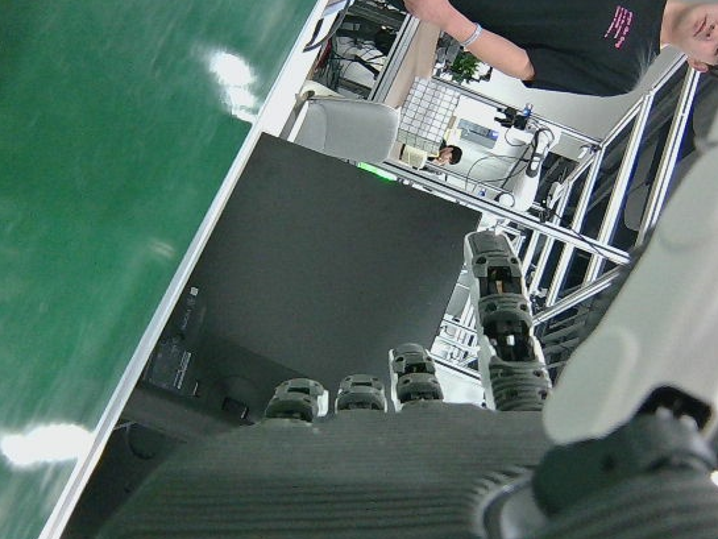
- how far between point (27, 206) and point (171, 480)
I need it in cm. Leave out the unit.
= 7.5
- how far between point (274, 8) and point (681, 251)
I need it in cm. Leave out the unit.
= 20.0
- how far between point (485, 457) and point (37, 332)
I need it in cm. Leave out the unit.
= 12.7
- Tell me how far into the scene point (37, 332) sits, measured from the camera. I need it in cm. Leave out the unit.
= 16.7
- Which is the far one, point (274, 8) or point (264, 212)?
= point (264, 212)
- I'd like the distance from the camera to point (681, 251). I need it in cm. Leave out the unit.
= 8.4
